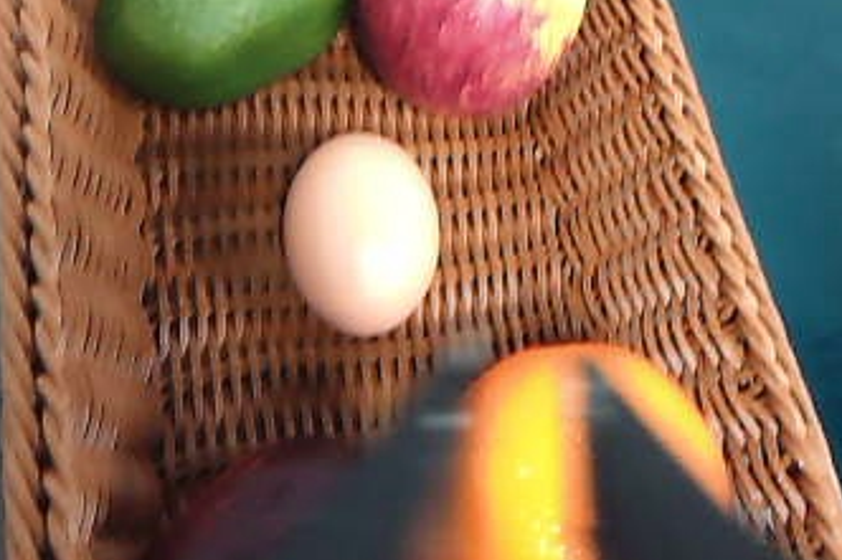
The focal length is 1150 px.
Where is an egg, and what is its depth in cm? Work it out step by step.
Pixel: (361, 209)
Edges: (361, 133), (361, 335)
Size in the image = 335 − 133 = 202 px
True size ≈ 5.8 cm
Distance = focal length × true size ÷ size in the image = 1150 × 5.8 ÷ 202 = 33.0 cm
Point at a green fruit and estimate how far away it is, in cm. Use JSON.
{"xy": [226, 1], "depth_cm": 32.3}
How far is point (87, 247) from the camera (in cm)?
29.3
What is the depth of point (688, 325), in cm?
33.9
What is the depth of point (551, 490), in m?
0.275
